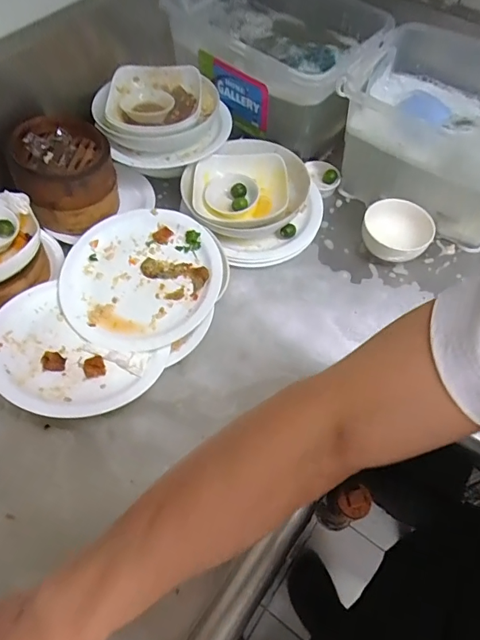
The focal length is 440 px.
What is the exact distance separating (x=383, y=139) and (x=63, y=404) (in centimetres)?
60.4

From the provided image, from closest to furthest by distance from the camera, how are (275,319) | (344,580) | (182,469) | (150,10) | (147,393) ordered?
(182,469), (147,393), (275,319), (150,10), (344,580)

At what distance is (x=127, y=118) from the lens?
28.89 inches

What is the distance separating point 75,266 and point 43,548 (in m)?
0.38

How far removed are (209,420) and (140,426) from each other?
0.09 m

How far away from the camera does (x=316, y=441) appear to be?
28.1 centimetres

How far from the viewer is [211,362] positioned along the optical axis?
617 mm

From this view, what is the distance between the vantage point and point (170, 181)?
0.81 metres

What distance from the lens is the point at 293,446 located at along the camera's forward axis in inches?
11.21

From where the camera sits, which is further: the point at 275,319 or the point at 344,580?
the point at 344,580

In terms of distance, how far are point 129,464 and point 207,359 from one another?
0.17 m

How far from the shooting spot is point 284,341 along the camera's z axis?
0.65 meters

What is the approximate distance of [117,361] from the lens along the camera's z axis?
0.59 metres

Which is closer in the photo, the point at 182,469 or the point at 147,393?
the point at 182,469

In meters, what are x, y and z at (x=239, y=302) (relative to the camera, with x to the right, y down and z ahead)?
(0.000, -0.027, 0.682)

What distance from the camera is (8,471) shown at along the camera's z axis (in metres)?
0.54

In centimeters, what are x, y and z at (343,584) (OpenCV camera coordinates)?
(27.4, 69.9, 117.3)

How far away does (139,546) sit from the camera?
0.979 feet

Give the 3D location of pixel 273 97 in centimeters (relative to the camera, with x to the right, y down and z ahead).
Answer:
(5.6, -37.6, 74.9)

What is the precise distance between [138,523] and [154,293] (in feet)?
1.29

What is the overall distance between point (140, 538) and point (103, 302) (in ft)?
1.33

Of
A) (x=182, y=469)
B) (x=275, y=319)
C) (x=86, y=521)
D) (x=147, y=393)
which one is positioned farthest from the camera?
(x=275, y=319)

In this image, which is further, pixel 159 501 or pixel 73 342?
pixel 73 342
